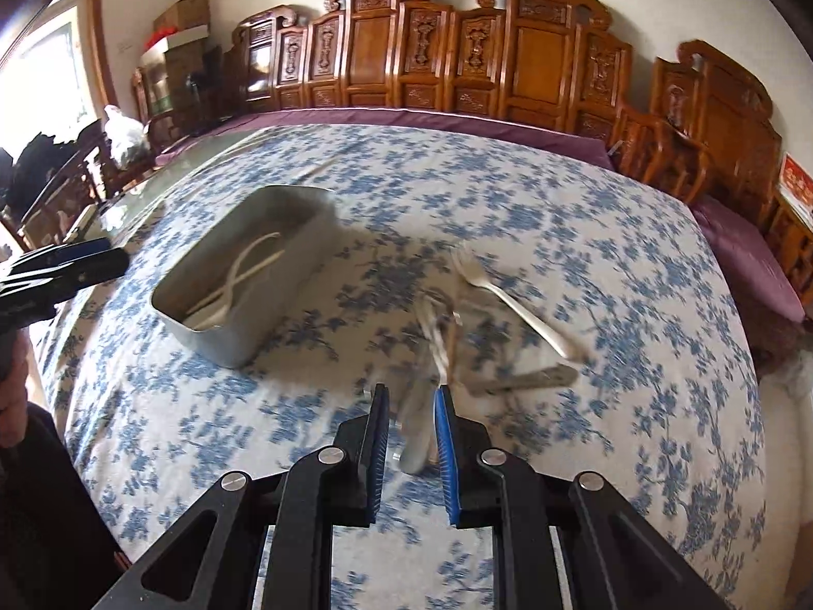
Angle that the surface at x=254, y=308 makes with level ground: 89 deg
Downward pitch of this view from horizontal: 49 deg
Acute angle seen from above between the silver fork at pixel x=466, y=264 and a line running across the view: 57 deg
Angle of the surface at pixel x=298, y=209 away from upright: 9 deg
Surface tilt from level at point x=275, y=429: 0 deg
